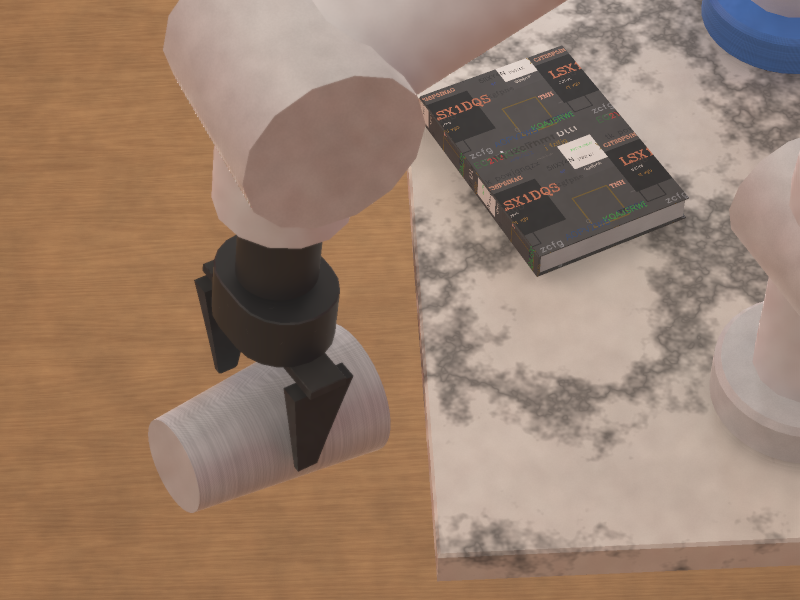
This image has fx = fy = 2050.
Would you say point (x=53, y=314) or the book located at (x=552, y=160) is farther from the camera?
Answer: point (x=53, y=314)
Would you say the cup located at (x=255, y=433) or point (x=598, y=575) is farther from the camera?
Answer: point (x=598, y=575)
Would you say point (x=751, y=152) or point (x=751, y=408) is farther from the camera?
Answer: point (x=751, y=152)
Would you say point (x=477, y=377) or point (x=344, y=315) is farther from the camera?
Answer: point (x=344, y=315)
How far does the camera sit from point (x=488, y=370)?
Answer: approx. 1.35 metres
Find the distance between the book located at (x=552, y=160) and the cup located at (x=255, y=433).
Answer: approx. 0.45 metres
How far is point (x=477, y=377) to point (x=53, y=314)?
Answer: approx. 1.06 metres
